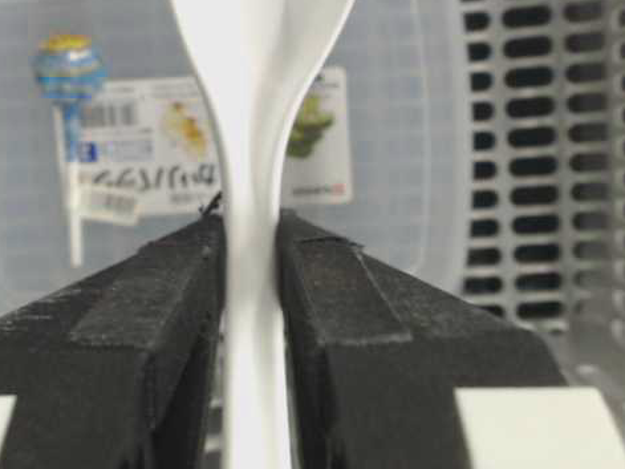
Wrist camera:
The z-distance from the camera to the spot at (567, 355) is forty-four centimetres.
The z-distance from the camera to the box at pixel (5, 125) is thirty-three centimetres.
The z-distance from the camera to the spot at (259, 153) is sixteen centimetres.
The z-distance from the camera to the spot at (474, 80) is forty-two centimetres.
